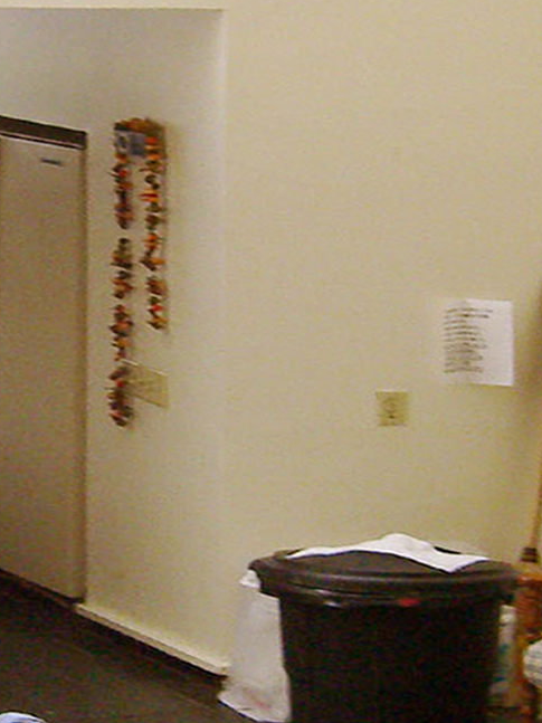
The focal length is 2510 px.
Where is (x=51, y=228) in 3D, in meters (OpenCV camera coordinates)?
(-0.78, -0.47, 8.95)

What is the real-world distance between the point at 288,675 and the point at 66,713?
2.78ft

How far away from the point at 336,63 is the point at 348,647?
1.97 metres

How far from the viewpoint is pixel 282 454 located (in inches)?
311

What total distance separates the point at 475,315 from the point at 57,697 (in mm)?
1800

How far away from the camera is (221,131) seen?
7770 mm

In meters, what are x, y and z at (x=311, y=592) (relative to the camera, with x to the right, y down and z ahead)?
(0.11, 0.63, 6.86)

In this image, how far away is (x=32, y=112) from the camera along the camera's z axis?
30.1ft

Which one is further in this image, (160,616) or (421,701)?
(160,616)

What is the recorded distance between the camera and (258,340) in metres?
7.83

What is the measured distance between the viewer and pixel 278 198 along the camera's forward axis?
308 inches

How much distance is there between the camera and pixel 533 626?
7.01 metres

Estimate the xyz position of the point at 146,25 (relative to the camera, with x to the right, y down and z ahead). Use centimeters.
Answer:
(-40, -109, 820)

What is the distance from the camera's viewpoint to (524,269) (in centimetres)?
815

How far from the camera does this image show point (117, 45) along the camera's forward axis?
844cm

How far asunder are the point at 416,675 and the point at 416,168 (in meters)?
1.84

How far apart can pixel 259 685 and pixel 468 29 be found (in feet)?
7.14

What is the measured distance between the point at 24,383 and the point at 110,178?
3.40 ft

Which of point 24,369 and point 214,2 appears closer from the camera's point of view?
point 214,2

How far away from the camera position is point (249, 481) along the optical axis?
7.86 meters
